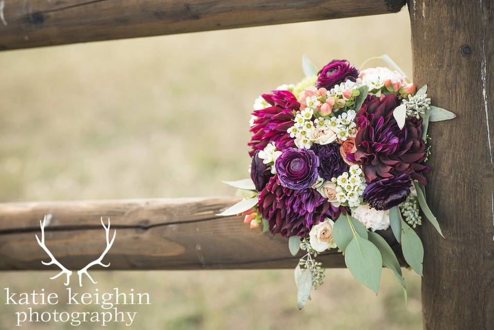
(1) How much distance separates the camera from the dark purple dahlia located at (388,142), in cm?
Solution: It's about 76.5 cm away.
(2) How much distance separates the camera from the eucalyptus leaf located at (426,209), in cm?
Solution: It's about 78.0 cm away.
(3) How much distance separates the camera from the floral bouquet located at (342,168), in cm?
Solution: It's about 79.8 cm away.
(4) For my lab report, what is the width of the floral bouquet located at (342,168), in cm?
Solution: 30.0 cm, roughly.
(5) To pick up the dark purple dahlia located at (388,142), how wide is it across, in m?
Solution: Probably around 0.121 m.
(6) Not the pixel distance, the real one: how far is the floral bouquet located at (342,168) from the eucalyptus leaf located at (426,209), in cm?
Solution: approx 11.1 cm
